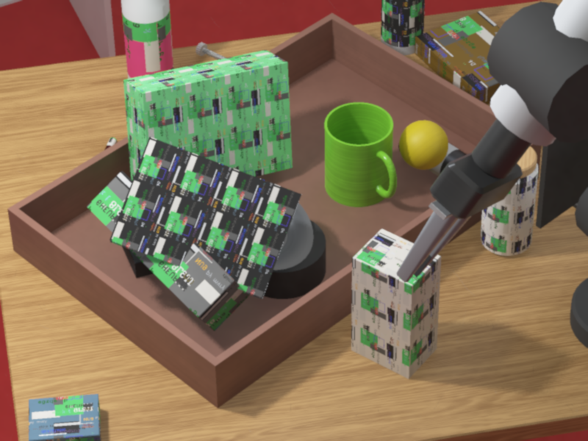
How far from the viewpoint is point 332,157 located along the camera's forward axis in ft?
8.927

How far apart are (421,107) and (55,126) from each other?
52.1 cm

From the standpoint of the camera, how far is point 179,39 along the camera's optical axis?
447.9 centimetres

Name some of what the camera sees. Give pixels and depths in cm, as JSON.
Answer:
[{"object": "book", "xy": [205, 214], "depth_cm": 255.2}, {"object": "box", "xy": [393, 306], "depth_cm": 246.0}]

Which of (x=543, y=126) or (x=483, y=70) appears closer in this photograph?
(x=543, y=126)

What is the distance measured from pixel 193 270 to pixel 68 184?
0.268 m

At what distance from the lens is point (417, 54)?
3.005 m

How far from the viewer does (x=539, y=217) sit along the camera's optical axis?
101.49 inches

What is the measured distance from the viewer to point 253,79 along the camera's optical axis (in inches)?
106.89

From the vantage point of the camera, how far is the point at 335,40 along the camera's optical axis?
2.972m

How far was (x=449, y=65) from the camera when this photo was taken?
2935 millimetres

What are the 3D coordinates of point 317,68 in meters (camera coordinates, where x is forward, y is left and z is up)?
(2.983, -0.035, 0.222)

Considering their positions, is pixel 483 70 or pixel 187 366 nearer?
pixel 187 366

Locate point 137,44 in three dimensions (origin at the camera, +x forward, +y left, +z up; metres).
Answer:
(2.898, 0.222, 0.250)

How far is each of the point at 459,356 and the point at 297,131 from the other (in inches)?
19.03

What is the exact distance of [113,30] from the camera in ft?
14.782

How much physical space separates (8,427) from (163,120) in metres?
1.143

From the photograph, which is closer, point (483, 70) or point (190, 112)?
point (190, 112)
